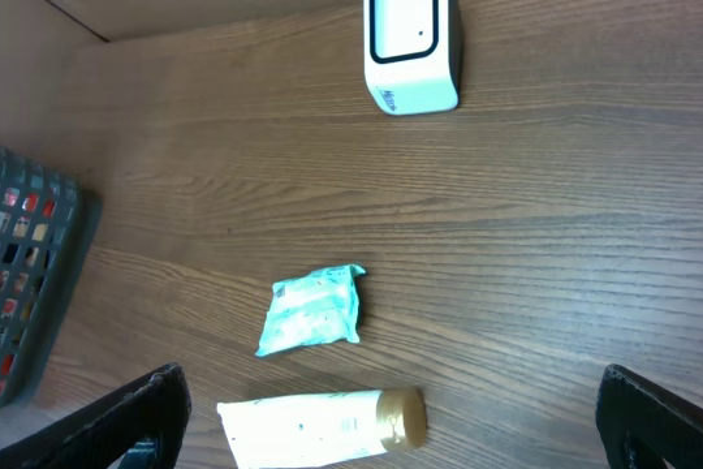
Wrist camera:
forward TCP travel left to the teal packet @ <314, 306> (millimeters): 277
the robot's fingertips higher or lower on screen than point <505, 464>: higher
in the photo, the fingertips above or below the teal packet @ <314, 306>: below
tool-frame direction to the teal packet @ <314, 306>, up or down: down
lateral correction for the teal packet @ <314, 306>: left
